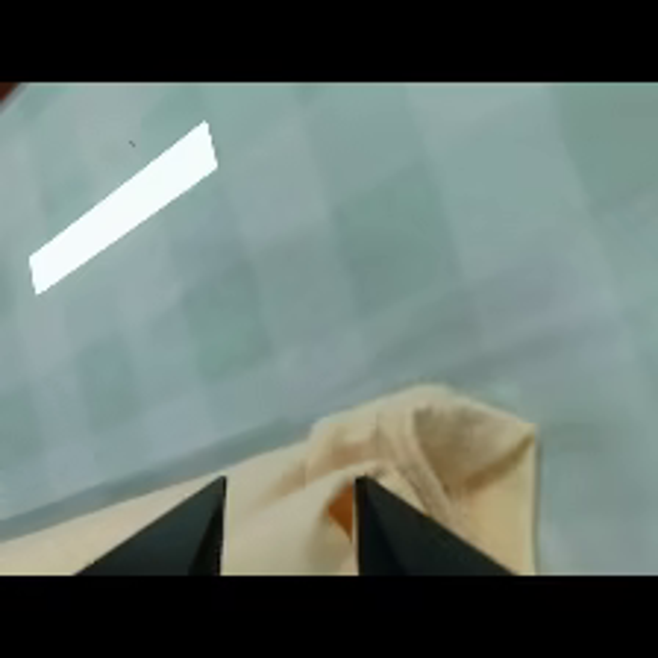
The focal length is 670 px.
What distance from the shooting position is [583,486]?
187mm

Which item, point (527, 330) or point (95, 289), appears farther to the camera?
point (95, 289)

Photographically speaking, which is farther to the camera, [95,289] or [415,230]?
[95,289]

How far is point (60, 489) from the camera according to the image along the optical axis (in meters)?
0.326

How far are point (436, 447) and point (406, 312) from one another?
0.045m

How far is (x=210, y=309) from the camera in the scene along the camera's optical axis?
26.9 centimetres

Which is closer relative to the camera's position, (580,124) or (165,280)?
(580,124)

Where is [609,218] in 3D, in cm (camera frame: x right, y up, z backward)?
(8.7, 3.9, -18.1)

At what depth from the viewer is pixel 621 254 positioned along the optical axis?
0.589ft

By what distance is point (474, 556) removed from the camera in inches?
5.52

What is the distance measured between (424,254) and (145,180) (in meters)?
0.136

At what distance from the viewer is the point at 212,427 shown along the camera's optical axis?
0.883 ft

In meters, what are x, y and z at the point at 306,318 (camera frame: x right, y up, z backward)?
(0.008, 0.017, -0.241)

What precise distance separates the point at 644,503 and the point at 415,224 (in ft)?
0.342

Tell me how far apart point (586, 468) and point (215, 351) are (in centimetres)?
14.2

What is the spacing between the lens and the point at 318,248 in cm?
23.8

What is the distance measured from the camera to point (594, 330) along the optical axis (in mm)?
183

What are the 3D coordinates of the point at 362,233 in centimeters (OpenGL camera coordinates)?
(2.6, 4.5, -22.7)

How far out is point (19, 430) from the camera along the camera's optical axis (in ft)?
1.132

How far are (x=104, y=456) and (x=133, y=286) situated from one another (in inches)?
3.12

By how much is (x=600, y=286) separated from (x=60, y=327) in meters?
0.239
